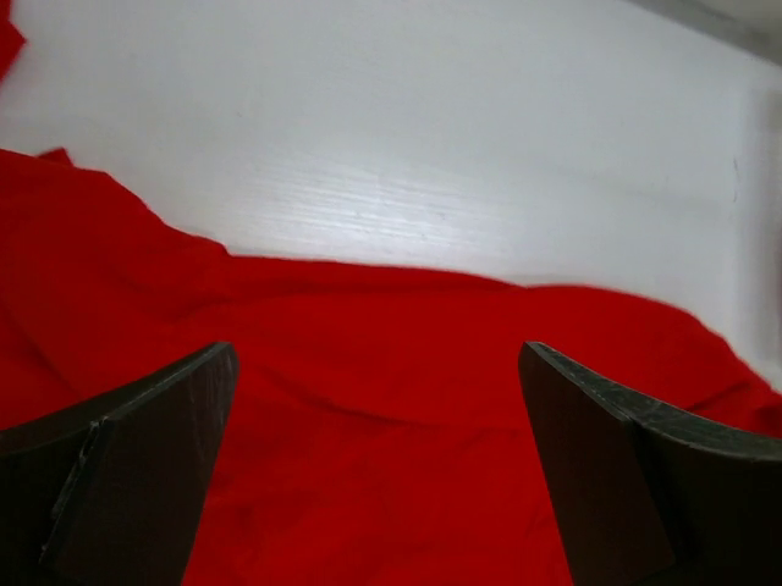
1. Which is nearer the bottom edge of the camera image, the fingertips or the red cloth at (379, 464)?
the red cloth at (379, 464)
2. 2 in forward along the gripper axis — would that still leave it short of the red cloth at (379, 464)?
no
